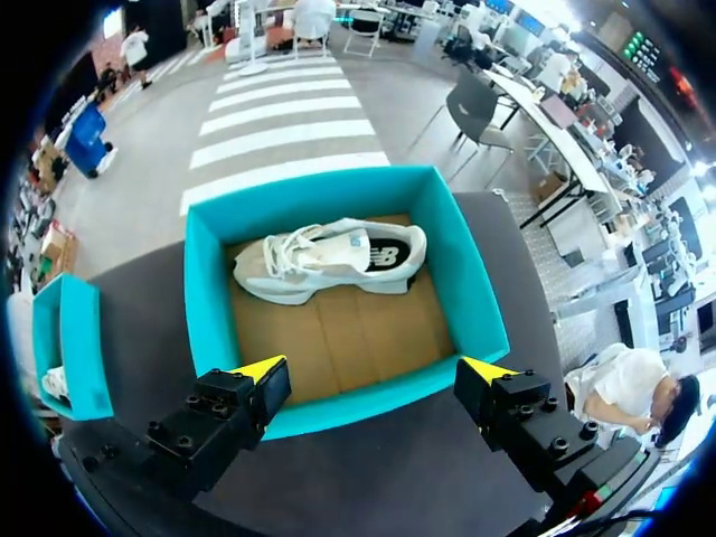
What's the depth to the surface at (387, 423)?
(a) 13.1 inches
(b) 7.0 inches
(a)
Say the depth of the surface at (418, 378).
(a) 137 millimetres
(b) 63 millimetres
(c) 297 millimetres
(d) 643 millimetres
(c)
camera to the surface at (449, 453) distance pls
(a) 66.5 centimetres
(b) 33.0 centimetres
(b)
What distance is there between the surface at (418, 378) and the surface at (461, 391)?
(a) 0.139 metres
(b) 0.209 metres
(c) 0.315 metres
(b)
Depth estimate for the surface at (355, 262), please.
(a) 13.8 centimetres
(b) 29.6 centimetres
(b)
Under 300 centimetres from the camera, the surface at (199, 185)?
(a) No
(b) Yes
(b)
